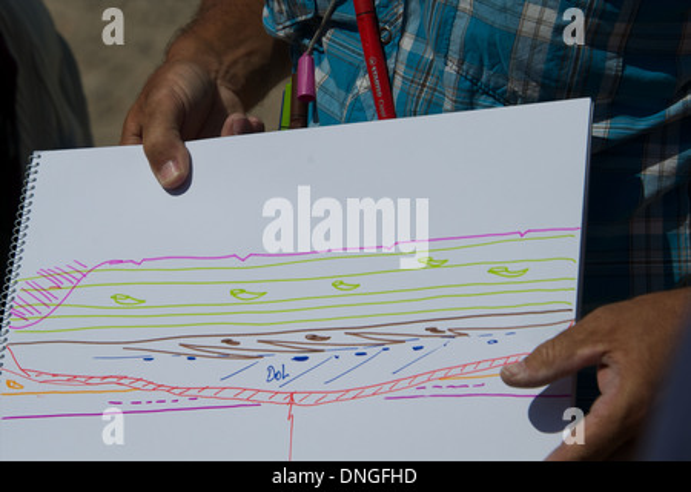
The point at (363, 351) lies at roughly 20.0 in from the camera.
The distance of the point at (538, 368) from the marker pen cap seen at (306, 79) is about 8.9 in.
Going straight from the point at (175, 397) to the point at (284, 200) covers 4.2 in.
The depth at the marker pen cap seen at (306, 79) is 24.1 in.
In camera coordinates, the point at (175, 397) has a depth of 20.6 in.
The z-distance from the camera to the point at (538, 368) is 18.4 in.
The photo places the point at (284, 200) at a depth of 21.1 in.
